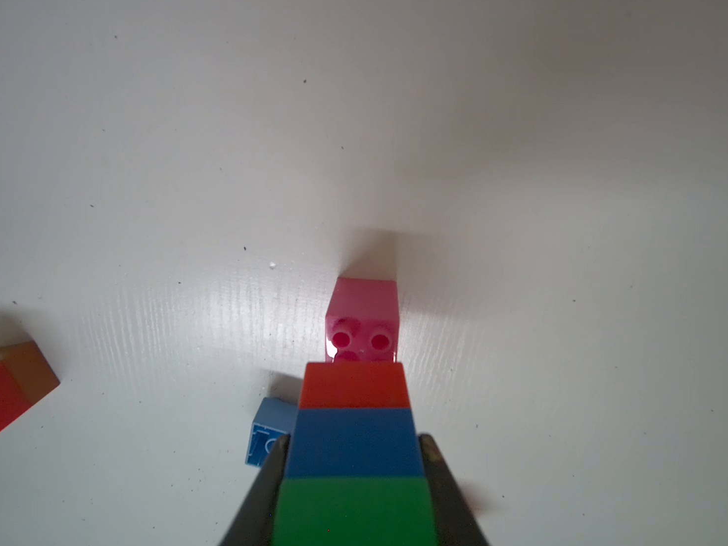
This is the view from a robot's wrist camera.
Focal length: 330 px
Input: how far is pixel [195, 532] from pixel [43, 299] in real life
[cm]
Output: That's roughly 18.4 centimetres.
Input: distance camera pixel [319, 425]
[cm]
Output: That's 8.6 centimetres.
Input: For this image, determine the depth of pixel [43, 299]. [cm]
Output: About 17.7 centimetres.
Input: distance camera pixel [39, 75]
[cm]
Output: It's about 14.0 centimetres away.
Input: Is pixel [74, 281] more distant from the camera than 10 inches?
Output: No
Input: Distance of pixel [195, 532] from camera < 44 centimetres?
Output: Yes
